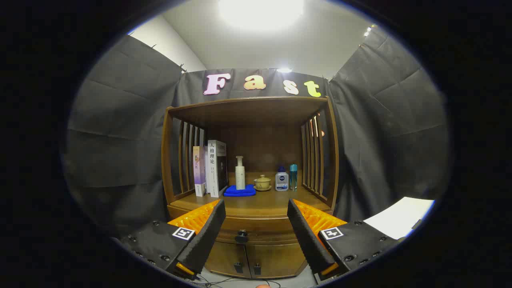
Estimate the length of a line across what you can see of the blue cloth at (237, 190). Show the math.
Actual size ≈ 12.9 cm
Edge pixels: (224, 191), (255, 190)
Apparent size = √((255 - 224)² + (191 - 190)²) = 31 px
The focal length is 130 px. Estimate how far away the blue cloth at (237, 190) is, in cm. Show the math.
Distance = focal length · actual size / apparent size = 130 · 12.9 / 31 = 54.1 cm
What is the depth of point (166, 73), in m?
0.895
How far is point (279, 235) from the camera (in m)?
0.320
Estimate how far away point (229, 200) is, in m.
0.457
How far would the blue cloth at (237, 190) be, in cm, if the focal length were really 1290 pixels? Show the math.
Distance = focal length · actual size / apparent size = 1290 · 12.9 / 31 = 536.8 cm
